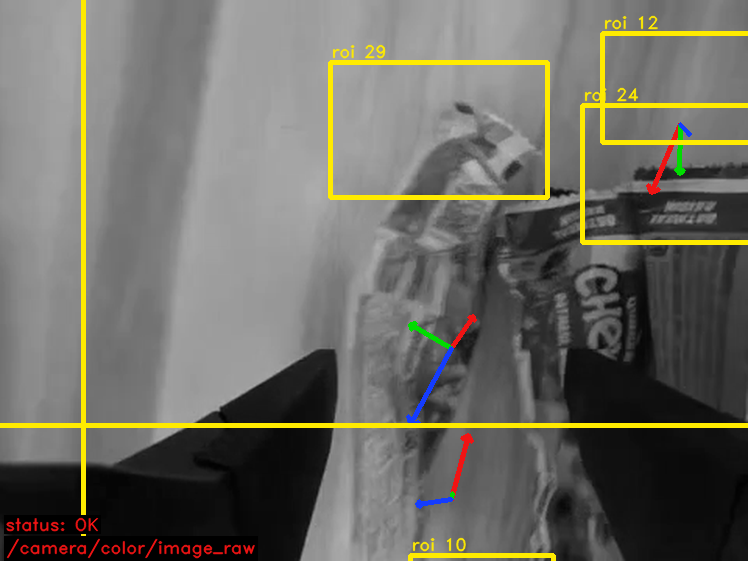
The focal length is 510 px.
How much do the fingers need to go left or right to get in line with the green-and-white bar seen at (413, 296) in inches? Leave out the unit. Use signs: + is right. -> -0.4
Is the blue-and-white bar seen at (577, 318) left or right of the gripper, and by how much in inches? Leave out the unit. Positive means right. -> +1.3
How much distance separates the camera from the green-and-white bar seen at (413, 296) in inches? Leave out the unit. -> 5.2
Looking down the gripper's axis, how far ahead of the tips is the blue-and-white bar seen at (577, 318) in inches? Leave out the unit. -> 0.8
